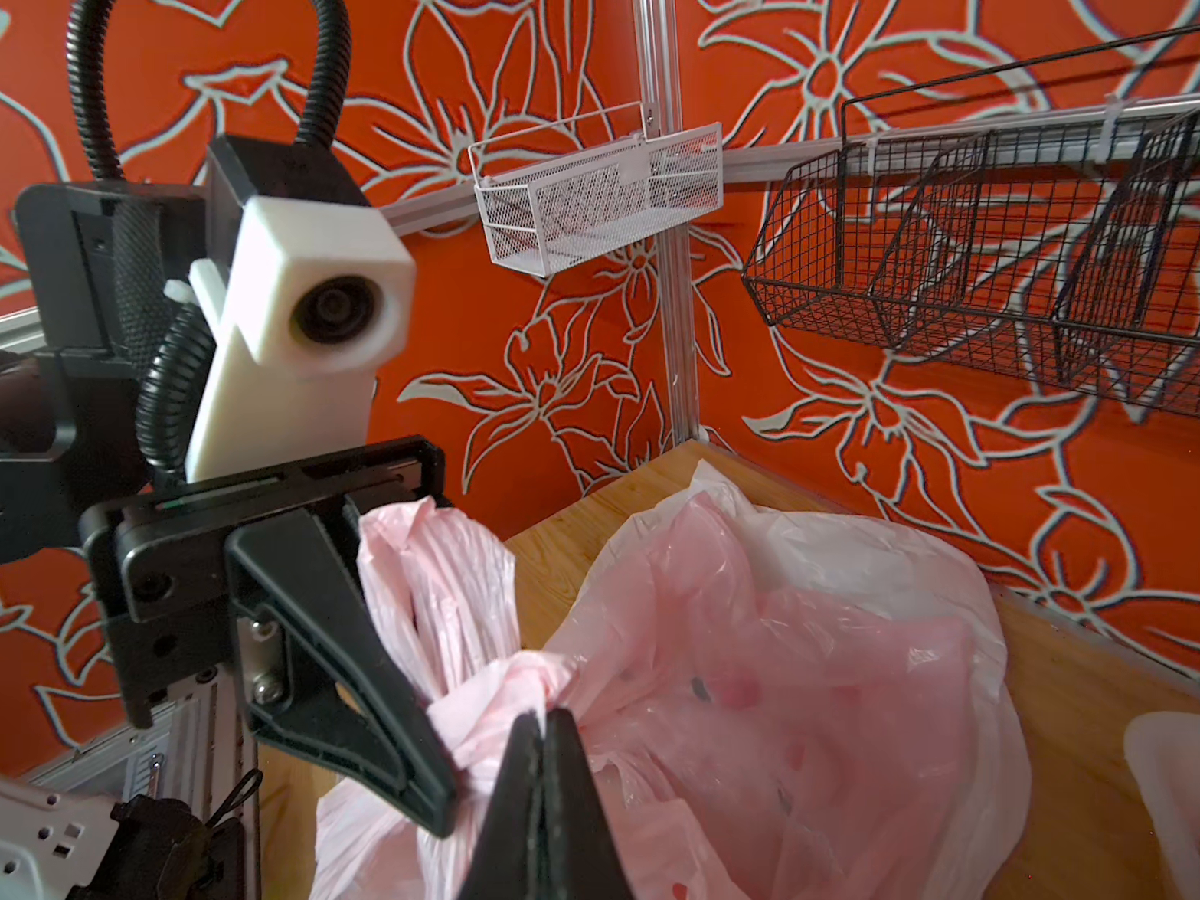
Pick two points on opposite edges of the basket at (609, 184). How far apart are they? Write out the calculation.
Actual span ≈ 28.0 cm
Opposite edges: (480, 216), (721, 157)
Span in the image = √((721 − 480)² + (216 − 157)²) = 248 px
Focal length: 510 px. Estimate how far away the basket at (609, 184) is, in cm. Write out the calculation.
Distance = focal length × actual span / span in the image = 510 × 28.0 / 248 = 57.6 cm
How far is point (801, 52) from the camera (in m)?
0.521
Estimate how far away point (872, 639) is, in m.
0.445
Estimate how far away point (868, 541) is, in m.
0.531
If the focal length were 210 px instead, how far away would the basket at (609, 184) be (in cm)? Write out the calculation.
Distance = focal length × actual span / span in the image = 210 × 28.0 / 248 = 23.7 cm
